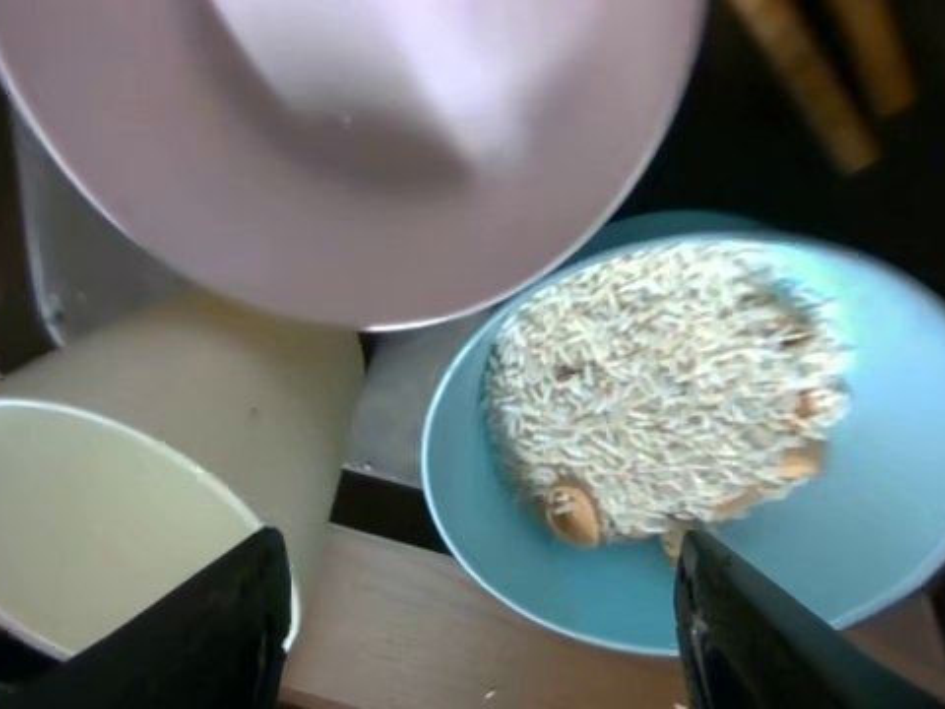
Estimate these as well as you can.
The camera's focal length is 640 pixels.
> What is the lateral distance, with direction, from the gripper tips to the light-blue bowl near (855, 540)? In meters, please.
Right by 0.094 m
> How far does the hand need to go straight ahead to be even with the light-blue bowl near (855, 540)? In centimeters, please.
5.3 cm
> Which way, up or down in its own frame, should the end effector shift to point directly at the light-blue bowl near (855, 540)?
Down
